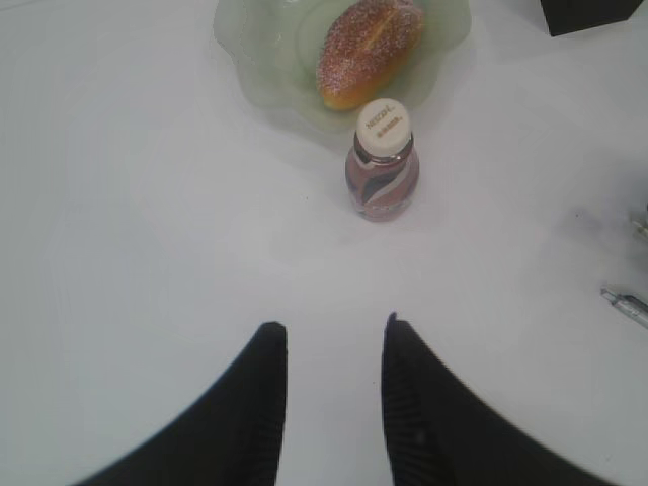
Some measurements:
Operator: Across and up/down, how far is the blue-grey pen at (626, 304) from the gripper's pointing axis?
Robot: right 243 millimeters and down 134 millimeters
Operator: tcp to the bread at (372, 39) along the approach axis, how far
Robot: 336 millimeters
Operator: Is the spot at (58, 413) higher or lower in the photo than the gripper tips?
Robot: lower
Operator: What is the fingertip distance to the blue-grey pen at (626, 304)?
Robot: 381 millimeters
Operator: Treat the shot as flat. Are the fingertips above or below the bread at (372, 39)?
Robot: below
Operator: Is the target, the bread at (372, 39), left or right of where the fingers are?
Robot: right
